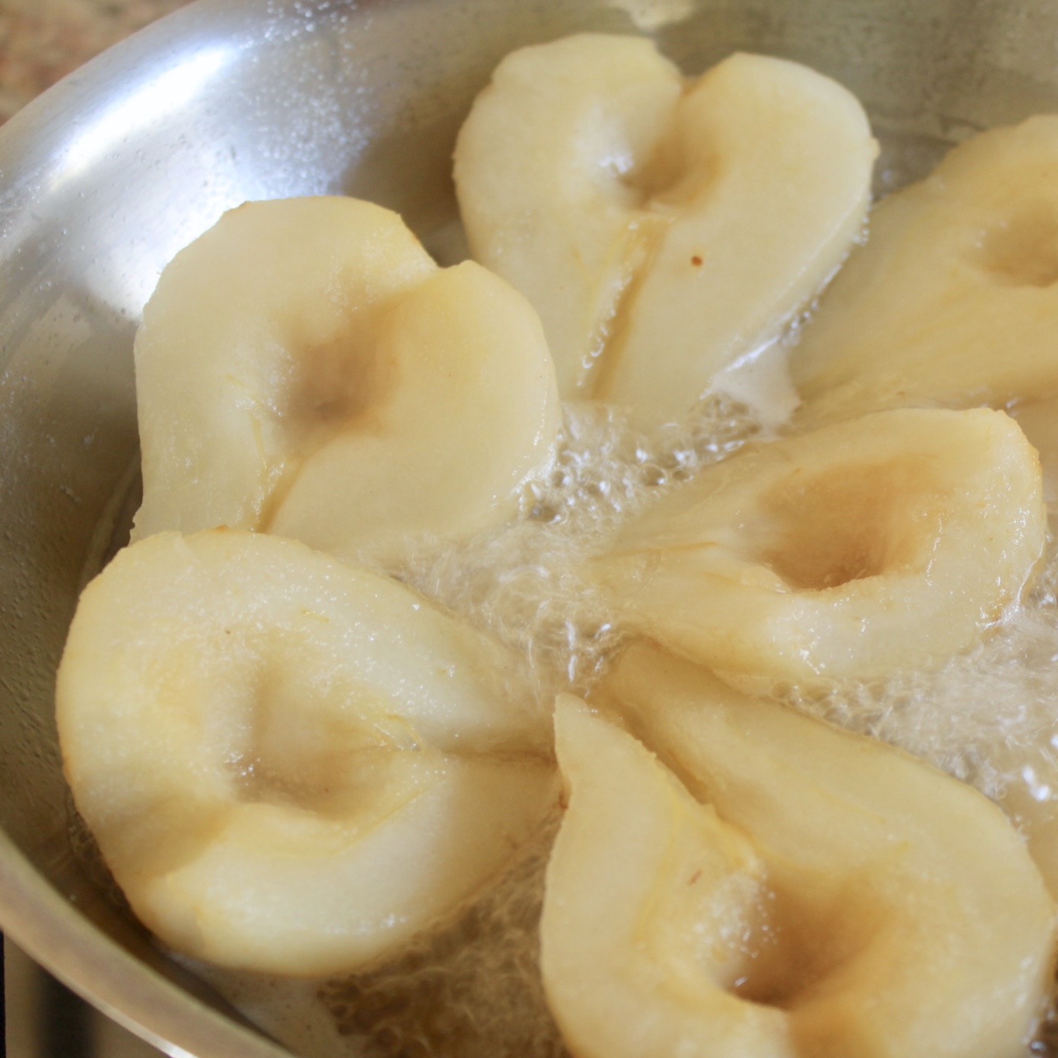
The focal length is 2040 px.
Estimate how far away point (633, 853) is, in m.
0.286
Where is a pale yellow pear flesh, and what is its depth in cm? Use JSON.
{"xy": [791, 918], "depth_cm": 29.6}
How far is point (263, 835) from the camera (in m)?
0.288
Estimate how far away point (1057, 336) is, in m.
0.366
